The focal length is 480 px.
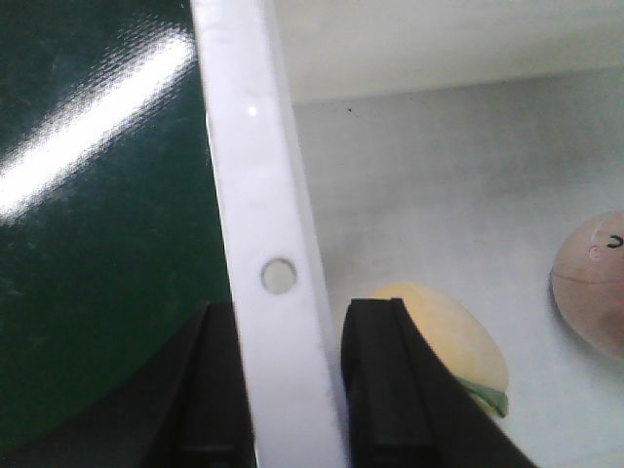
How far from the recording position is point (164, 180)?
312 mm

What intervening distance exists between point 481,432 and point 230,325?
0.05m

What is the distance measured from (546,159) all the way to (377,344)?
0.30m

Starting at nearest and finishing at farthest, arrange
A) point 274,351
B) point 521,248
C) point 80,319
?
point 274,351
point 80,319
point 521,248

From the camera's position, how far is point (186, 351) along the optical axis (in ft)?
0.28

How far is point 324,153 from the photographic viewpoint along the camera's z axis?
0.31 m

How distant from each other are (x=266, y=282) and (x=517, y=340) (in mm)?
273

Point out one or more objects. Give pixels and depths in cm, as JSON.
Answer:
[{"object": "cream-yellow ball", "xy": [445, 342], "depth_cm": 21.4}]

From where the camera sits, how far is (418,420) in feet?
0.23

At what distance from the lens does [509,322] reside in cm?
30.7

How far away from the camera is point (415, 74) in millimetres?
306

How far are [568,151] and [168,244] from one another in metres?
0.28

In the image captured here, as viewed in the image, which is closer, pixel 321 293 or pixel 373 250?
pixel 321 293

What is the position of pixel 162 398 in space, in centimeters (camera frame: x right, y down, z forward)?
(-2.0, 2.8, 7.2)

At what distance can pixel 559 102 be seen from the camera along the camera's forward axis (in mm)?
352

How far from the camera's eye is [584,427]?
29.3 centimetres

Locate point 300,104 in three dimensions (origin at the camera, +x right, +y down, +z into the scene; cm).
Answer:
(0.1, -6.9, 30.6)

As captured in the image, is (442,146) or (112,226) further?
(442,146)
